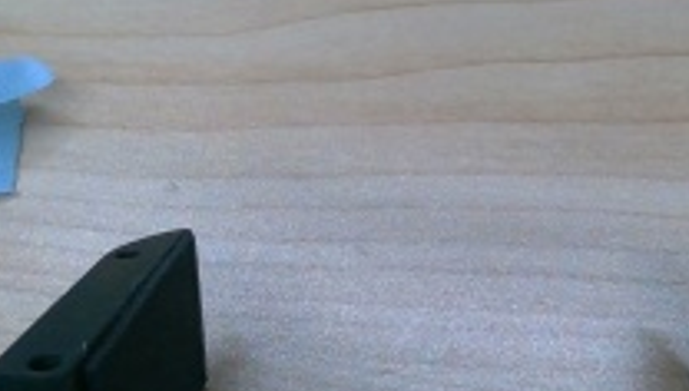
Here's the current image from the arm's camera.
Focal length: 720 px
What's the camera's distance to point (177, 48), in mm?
About 137 mm.
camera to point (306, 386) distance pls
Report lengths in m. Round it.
About 0.10 m.
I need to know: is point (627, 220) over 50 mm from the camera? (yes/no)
Yes.
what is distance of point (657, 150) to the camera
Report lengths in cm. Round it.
About 12 cm.
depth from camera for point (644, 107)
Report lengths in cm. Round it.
About 12 cm.
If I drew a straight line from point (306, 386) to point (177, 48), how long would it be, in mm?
About 70 mm.
